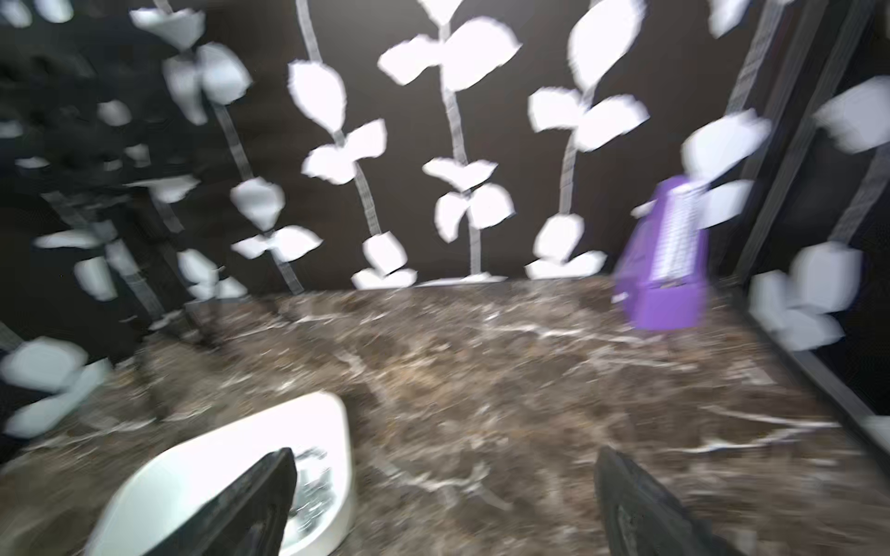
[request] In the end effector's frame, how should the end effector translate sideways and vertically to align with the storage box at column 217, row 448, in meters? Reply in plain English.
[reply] Move 0.267 m left and 0.241 m down.
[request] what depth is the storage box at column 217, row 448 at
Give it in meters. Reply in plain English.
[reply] It's roughly 0.371 m from the lens.
